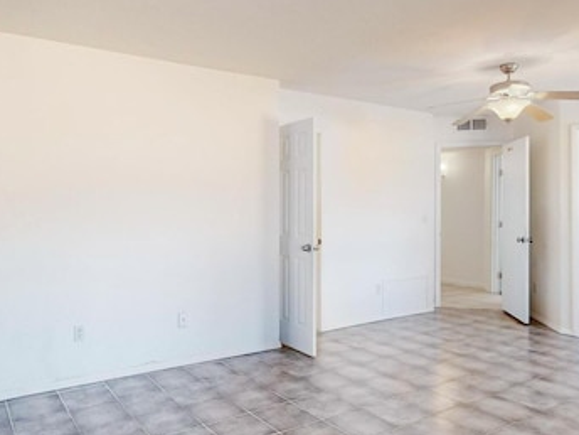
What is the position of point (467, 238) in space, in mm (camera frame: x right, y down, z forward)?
(2919, 342, 8256)

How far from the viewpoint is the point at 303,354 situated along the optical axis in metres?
4.47

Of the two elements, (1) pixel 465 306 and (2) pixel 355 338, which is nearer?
(2) pixel 355 338

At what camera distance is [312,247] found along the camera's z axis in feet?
14.3

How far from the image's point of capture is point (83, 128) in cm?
366

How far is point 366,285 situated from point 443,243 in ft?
11.2

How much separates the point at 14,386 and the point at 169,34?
2.64 m

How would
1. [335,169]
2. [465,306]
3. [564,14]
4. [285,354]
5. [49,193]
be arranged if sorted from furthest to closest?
[465,306] > [335,169] > [285,354] > [49,193] > [564,14]

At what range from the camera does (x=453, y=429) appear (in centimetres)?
300

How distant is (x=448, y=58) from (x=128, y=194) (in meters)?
2.71

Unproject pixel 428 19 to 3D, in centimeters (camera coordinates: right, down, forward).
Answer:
(86, -123, 310)

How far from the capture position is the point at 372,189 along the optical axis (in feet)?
18.8

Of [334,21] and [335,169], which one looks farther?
[335,169]

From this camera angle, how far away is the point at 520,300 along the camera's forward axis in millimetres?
5786

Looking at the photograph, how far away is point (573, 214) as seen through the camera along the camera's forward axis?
5144 mm

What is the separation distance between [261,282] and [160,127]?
1638 millimetres

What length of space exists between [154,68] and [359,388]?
9.56 feet

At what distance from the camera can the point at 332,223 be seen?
538 centimetres

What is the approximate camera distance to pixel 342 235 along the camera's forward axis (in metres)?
5.47

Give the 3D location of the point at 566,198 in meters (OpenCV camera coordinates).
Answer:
(2.87, -0.20, 5.21)

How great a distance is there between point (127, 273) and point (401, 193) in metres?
3.42

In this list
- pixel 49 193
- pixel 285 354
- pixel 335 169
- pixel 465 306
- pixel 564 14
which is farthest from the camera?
pixel 465 306

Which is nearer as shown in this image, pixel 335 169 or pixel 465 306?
pixel 335 169
